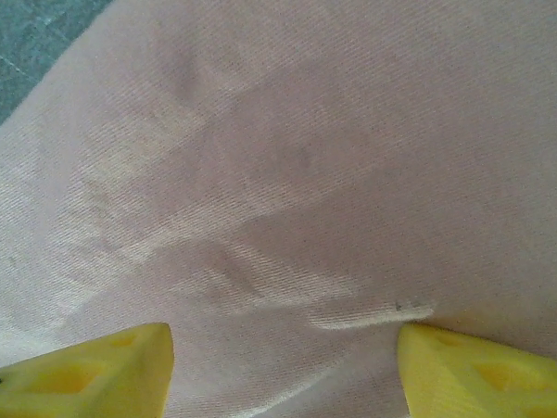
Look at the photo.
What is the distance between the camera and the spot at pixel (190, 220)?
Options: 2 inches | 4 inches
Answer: 4 inches
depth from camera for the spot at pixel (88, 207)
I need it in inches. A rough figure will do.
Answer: 4 inches
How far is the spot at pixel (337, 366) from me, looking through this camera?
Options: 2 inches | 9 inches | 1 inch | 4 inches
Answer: 4 inches
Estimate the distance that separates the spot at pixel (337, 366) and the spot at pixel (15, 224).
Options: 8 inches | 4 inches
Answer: 4 inches
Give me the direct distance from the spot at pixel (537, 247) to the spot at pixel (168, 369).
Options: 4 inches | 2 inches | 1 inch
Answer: 4 inches
